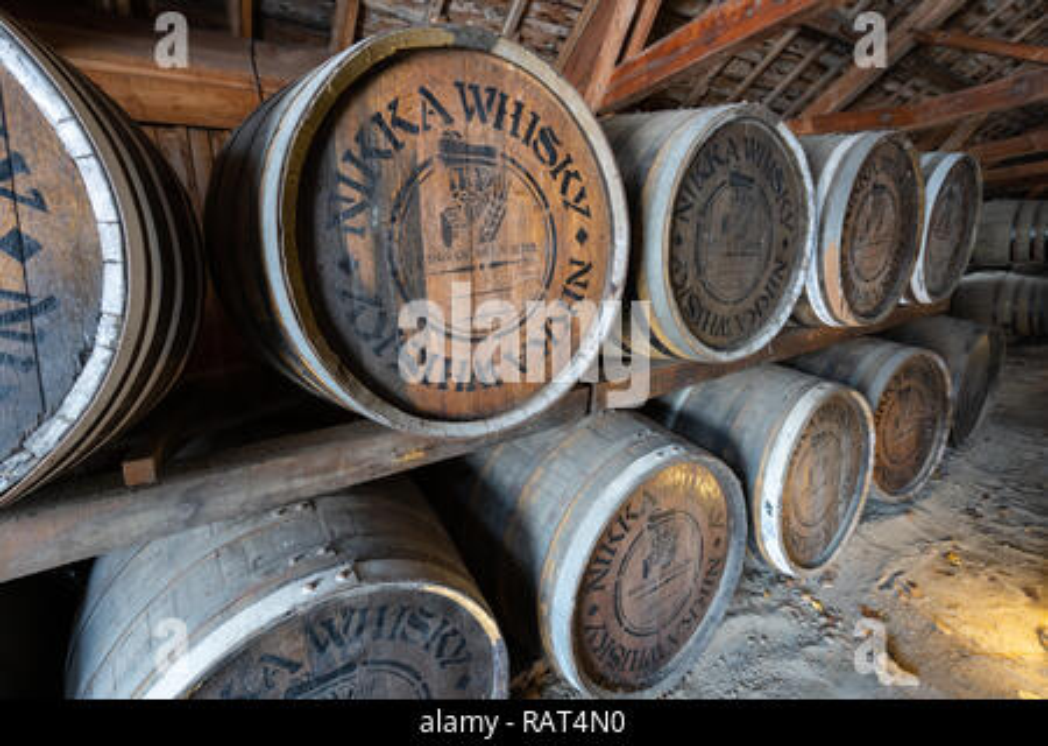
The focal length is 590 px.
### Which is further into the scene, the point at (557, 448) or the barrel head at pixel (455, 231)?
The point at (557, 448)

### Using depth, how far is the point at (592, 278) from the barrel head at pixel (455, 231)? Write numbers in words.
Twenty-nine centimetres

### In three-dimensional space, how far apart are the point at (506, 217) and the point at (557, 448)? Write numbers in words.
Sixty centimetres

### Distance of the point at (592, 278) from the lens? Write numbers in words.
One hundred eleven centimetres

